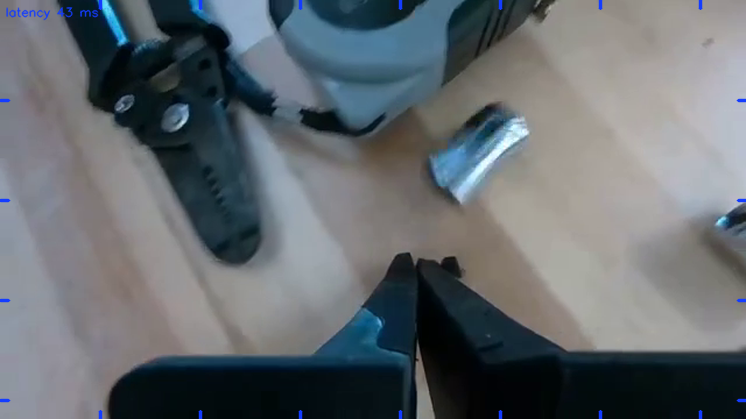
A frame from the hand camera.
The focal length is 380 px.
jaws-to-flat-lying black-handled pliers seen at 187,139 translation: Left by 70 mm; up by 36 mm; forward by 20 mm.
